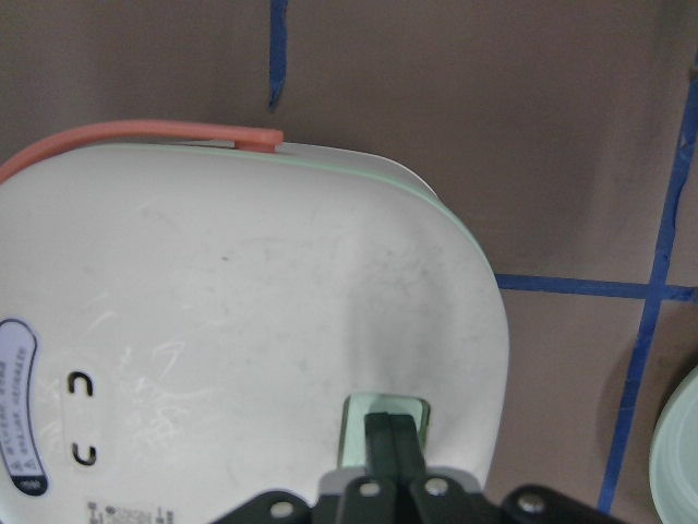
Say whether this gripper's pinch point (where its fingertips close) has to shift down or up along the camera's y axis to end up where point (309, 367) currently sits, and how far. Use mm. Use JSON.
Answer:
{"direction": "up", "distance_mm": 28}

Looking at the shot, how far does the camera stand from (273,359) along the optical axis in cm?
14.8

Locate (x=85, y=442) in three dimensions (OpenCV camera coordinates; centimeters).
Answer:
(-8.6, 5.8, 15.9)

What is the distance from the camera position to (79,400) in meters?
0.16

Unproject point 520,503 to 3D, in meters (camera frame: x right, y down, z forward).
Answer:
(0.035, 0.051, 0.106)

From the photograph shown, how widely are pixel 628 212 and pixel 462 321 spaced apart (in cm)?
21.6

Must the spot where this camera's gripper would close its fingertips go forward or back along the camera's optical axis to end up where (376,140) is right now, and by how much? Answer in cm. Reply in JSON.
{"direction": "forward", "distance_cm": 14.9}

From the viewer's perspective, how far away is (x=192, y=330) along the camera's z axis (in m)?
0.15

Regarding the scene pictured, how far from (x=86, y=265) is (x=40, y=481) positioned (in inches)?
3.07

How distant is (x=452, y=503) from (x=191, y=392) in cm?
8.4

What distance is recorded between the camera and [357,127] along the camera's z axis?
0.31m

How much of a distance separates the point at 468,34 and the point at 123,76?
0.21 meters

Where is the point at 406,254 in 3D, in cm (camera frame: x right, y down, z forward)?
(1.4, -0.1, 14.1)

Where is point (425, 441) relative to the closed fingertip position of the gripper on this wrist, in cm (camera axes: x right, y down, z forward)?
(1.1, -0.4, -0.6)

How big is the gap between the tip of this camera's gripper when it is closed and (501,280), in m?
0.19

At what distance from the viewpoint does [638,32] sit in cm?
28.1

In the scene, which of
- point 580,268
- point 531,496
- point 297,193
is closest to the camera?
point 531,496

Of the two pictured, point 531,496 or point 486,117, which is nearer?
point 531,496

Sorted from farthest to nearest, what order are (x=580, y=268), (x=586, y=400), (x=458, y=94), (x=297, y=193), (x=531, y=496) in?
(x=586, y=400) → (x=580, y=268) → (x=458, y=94) → (x=297, y=193) → (x=531, y=496)

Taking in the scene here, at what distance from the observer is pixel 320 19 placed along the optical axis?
292 millimetres

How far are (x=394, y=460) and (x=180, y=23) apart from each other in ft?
0.92

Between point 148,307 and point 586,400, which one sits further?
point 586,400

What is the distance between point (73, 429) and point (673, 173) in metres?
0.33

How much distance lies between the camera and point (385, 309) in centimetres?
14.3

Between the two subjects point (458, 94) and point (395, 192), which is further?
point (458, 94)

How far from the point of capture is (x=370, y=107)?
303 mm

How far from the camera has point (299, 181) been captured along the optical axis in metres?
0.15
